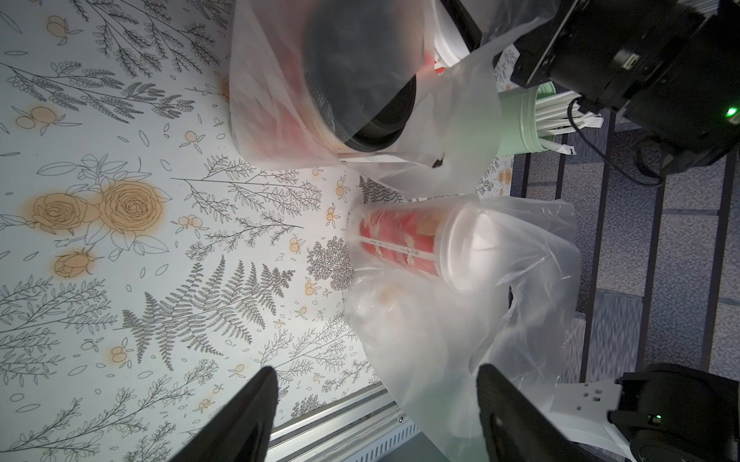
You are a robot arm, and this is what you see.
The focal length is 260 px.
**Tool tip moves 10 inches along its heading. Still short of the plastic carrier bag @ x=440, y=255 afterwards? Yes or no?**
No.

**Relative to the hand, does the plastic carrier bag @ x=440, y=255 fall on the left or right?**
Right.

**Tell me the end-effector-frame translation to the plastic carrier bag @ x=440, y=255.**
2.5 inches right, 1.7 inches down and 5.8 inches forward.

